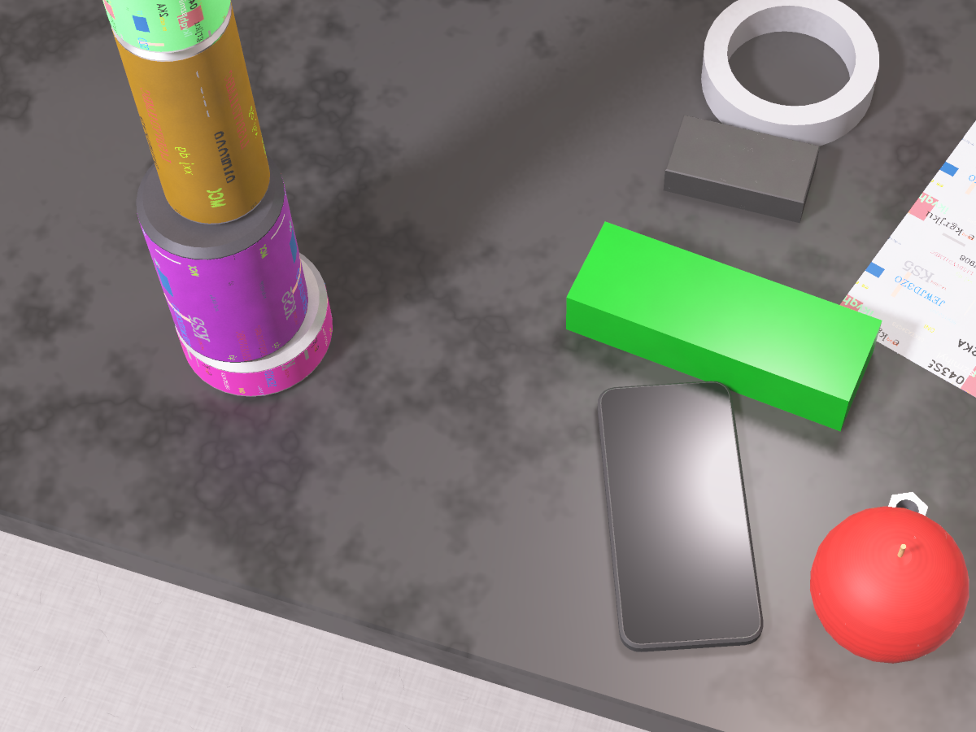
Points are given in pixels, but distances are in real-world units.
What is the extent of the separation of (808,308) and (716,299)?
5.0 centimetres

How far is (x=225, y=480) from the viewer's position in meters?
1.014

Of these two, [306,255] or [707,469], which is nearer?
[707,469]

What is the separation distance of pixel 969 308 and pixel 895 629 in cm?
23.2

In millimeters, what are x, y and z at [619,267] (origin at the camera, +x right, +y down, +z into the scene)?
(72, -54, 1033)

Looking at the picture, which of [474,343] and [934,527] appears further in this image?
[474,343]

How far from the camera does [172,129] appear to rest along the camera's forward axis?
0.851m

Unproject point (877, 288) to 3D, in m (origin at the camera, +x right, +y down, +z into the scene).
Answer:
(0.220, -0.044, 1.060)

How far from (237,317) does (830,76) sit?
1.331 feet

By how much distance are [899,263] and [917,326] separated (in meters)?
0.042

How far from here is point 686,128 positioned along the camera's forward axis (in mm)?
1094

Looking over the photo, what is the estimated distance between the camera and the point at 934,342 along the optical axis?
1.042 m

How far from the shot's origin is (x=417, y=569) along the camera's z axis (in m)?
0.985

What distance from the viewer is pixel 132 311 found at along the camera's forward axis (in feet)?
3.509

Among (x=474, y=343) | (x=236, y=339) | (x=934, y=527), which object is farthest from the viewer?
(x=474, y=343)

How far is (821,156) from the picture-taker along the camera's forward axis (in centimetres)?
110.7

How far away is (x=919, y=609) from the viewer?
89.7 centimetres
